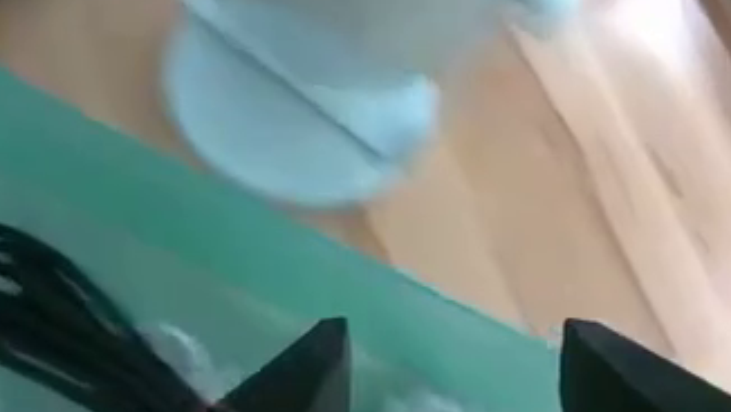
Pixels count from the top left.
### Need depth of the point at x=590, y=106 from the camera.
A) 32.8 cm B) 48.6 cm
A) 32.8 cm

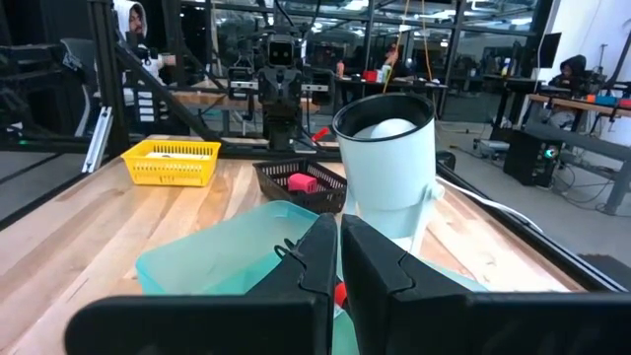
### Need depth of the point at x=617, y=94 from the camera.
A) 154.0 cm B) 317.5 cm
B) 317.5 cm

